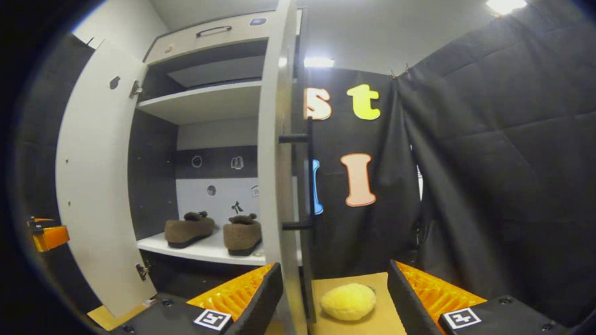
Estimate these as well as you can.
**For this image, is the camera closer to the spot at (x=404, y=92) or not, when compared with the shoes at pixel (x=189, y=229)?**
No.

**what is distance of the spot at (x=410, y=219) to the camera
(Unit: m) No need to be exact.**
0.97 metres.

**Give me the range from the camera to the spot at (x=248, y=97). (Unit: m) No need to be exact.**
0.54 metres.

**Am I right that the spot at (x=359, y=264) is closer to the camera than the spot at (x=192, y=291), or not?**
No.

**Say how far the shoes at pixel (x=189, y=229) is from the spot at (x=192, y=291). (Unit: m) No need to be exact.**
0.24 metres.

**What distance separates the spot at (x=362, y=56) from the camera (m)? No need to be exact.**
1.17 metres.

